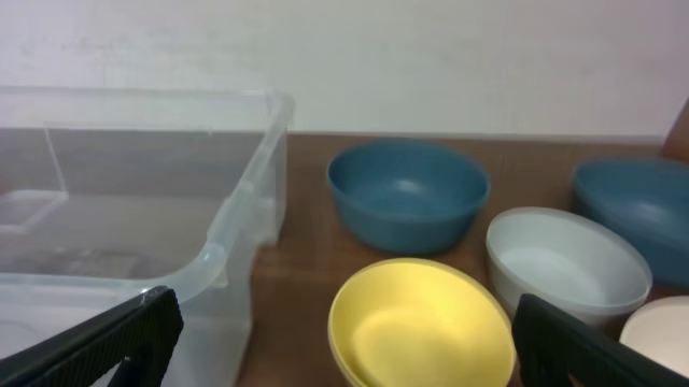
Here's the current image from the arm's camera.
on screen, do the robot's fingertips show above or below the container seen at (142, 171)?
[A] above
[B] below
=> B
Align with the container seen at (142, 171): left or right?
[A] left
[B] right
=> A
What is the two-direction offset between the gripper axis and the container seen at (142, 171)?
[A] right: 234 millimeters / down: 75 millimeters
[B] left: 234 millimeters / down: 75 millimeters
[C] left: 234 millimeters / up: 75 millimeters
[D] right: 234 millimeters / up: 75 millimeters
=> B
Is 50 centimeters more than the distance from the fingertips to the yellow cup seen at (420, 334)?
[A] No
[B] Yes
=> B
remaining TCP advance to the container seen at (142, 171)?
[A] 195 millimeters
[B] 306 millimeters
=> B
